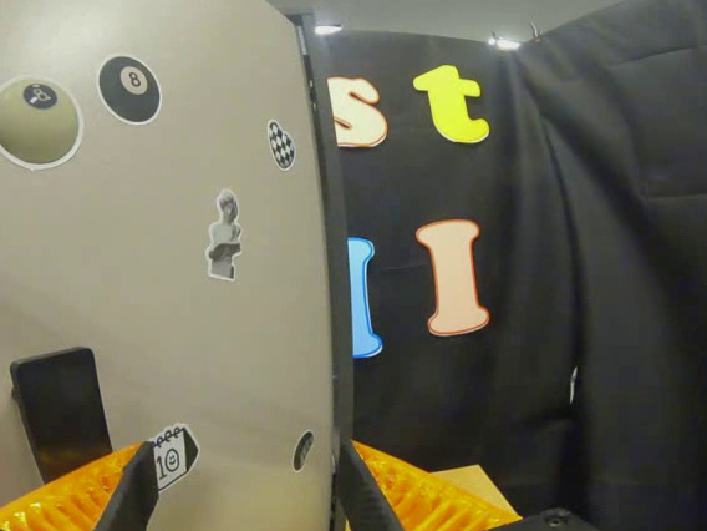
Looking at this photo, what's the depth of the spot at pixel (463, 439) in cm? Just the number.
90.5

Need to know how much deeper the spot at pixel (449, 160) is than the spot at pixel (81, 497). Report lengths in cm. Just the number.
90.0

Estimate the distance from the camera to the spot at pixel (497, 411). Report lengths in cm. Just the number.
92.2

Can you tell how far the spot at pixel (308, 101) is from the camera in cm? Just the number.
37.9

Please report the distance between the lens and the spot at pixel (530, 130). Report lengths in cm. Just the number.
96.9

